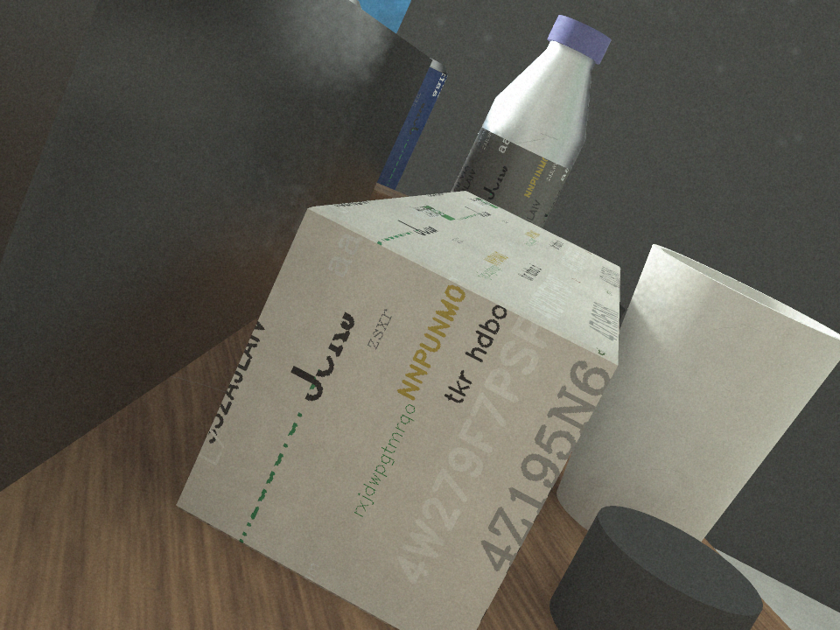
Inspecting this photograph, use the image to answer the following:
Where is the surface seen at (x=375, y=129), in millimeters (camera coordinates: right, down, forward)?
(-20, -84, 452)

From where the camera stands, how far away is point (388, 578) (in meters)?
0.216

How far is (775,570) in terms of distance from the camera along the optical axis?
2.773 metres

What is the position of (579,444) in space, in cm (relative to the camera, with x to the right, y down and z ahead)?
(5.5, 4.5, 34.1)

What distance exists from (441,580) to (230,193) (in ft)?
0.378

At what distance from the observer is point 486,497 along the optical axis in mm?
209

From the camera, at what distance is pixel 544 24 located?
105.23 inches

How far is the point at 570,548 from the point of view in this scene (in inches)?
12.15

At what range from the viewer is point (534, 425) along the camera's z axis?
0.205m

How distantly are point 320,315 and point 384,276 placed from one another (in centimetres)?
1.6

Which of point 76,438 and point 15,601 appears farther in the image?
point 76,438

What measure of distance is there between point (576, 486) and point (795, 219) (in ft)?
8.192

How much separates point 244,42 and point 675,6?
8.541 ft

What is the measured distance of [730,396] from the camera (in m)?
0.305

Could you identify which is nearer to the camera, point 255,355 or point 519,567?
point 255,355

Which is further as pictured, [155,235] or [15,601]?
[155,235]

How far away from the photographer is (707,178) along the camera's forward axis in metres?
2.654
